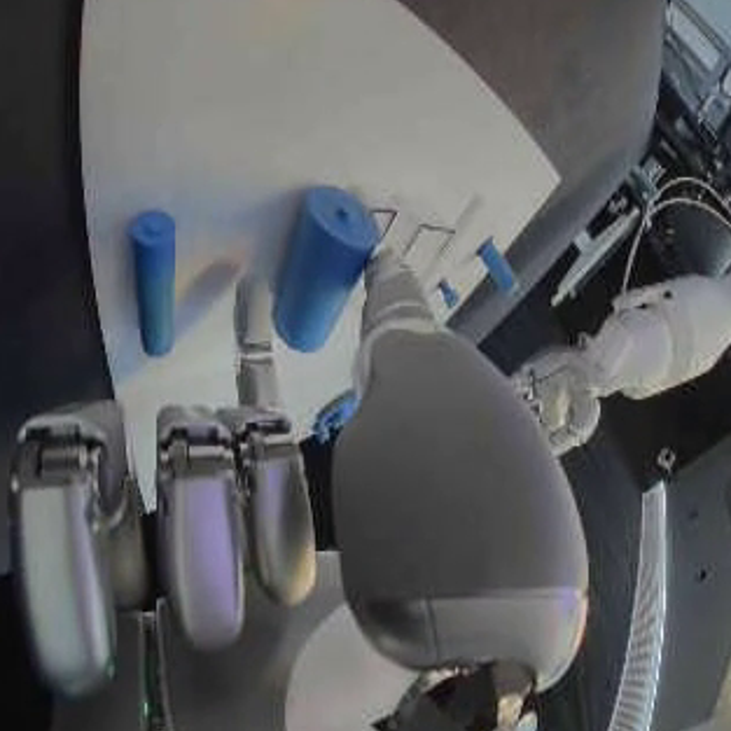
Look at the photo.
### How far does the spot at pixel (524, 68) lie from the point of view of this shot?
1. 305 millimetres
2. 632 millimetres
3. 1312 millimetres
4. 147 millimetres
4.

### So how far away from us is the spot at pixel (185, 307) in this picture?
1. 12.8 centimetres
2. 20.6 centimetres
1.

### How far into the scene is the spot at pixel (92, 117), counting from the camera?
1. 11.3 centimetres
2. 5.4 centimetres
2.

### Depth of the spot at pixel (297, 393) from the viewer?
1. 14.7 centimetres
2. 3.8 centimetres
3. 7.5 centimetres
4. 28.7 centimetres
4.

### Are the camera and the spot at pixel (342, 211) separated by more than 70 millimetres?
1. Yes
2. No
1.

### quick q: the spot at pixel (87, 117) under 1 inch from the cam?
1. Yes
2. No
2.

